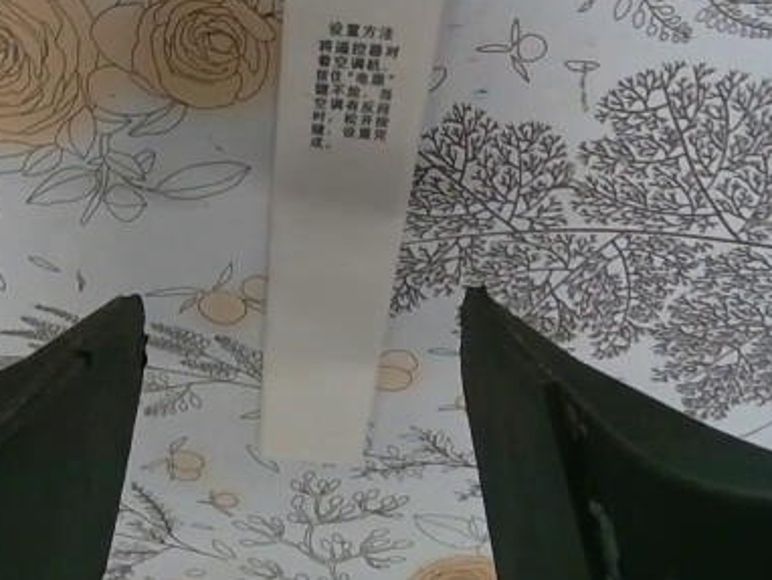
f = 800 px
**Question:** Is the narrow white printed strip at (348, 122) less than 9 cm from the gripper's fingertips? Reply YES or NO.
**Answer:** YES

